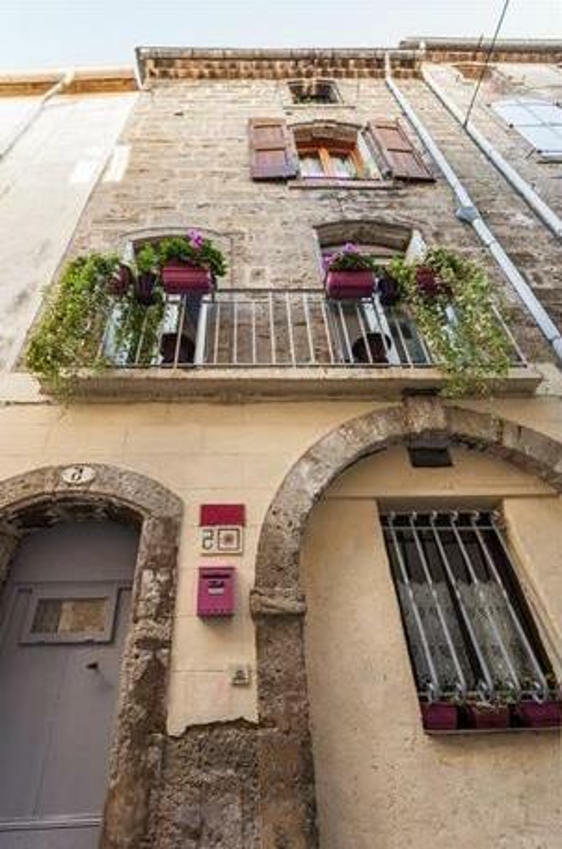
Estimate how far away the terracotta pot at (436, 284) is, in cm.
510.5
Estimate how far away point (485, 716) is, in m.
3.322
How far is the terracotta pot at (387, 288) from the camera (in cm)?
521.7
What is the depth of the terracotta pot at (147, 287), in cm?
502.7
